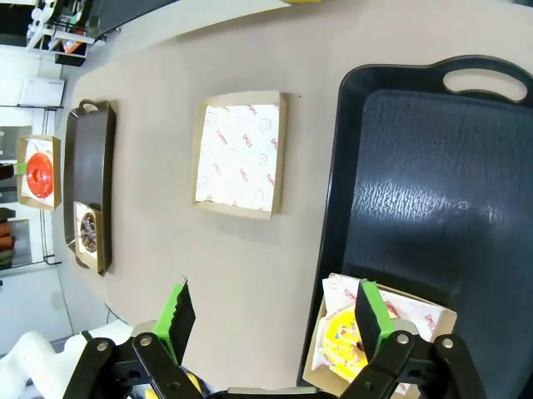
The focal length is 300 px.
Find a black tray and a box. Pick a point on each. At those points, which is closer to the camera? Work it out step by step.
Black tray: at (428, 218), depth ≈ 25.9 cm
Box: at (239, 126), depth ≈ 37.9 cm
Comparison: 25.9 < 37.9
Closer to the camera: black tray
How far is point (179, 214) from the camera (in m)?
0.461
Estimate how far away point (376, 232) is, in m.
0.289
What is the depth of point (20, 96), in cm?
256.4
